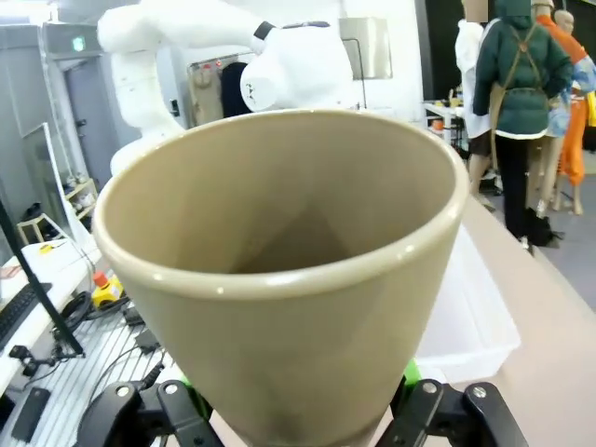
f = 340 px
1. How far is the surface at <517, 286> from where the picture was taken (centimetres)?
46.7 cm.
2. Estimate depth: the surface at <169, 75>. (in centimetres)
328.2 cm.
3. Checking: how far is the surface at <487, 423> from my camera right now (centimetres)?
7.4 cm.
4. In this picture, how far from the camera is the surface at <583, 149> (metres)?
3.333 m.
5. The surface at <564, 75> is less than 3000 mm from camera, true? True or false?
True.
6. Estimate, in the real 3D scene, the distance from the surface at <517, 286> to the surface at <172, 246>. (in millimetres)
543 mm.
